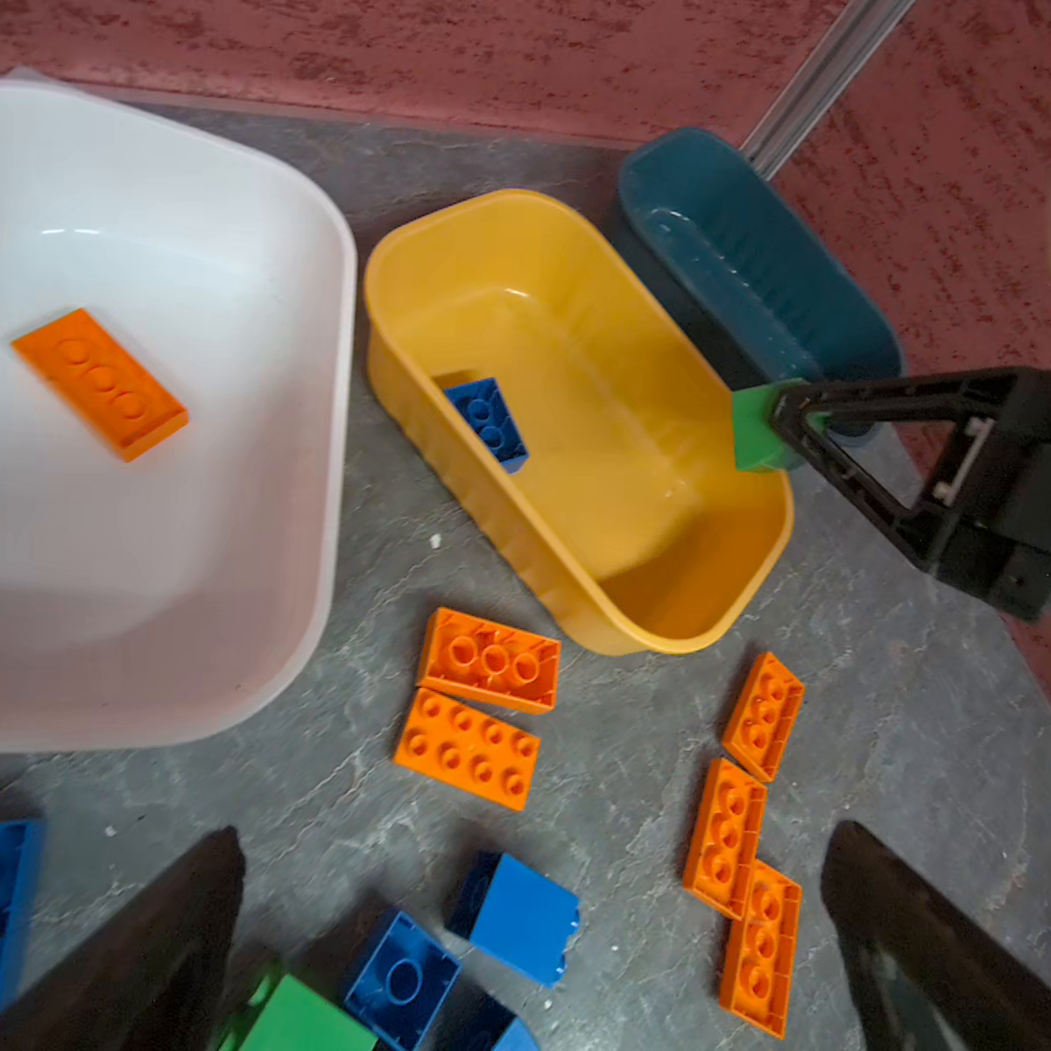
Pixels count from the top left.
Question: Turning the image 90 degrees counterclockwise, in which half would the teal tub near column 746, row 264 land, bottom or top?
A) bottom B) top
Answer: B) top

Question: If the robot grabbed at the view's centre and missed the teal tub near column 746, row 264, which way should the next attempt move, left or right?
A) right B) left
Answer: A) right

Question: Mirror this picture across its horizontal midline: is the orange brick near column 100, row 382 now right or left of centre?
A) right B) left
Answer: B) left

